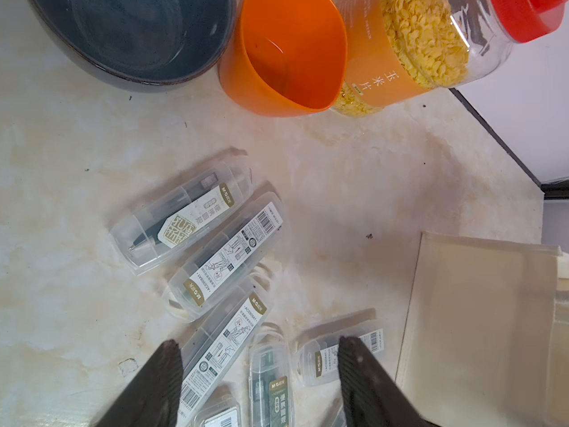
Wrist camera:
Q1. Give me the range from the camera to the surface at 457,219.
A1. 54.4 centimetres

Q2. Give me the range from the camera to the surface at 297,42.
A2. 30.5 centimetres

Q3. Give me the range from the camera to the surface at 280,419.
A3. 30.8 centimetres

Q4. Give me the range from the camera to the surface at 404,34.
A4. 25.5 centimetres

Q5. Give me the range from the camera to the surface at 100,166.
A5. 22.4 centimetres

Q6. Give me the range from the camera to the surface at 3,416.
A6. 19.4 centimetres

